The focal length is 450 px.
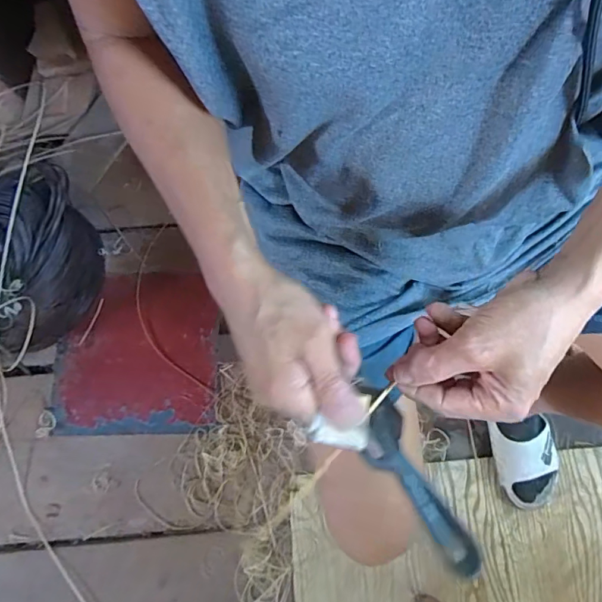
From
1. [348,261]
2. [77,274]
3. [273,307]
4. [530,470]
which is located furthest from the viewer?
[77,274]

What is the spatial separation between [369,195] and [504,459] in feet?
2.106

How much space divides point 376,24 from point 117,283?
0.851 m

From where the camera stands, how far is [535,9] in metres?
0.188

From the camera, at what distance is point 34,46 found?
35.82 inches

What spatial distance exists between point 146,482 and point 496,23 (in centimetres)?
92.5

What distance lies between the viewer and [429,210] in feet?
1.126

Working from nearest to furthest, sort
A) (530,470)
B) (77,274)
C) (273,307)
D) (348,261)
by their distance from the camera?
(273,307)
(348,261)
(530,470)
(77,274)

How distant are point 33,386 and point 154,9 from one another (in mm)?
868

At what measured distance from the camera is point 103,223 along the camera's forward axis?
3.115ft

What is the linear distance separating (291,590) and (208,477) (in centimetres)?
23.6

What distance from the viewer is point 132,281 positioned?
94.9 centimetres

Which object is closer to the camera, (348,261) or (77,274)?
(348,261)

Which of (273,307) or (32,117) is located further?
(32,117)

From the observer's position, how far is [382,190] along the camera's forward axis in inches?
12.79

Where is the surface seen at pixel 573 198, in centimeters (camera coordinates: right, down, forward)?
(23.0, -8.8, 35.0)

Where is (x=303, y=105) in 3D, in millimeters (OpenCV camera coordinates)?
(2, -118, 262)

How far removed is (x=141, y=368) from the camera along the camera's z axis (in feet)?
3.077

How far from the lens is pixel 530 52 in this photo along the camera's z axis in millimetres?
209

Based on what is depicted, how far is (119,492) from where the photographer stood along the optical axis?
36.08 inches

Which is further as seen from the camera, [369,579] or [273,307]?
[369,579]

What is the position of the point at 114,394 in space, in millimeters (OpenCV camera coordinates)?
(-344, 169, 932)

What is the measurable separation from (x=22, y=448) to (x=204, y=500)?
36.1 cm
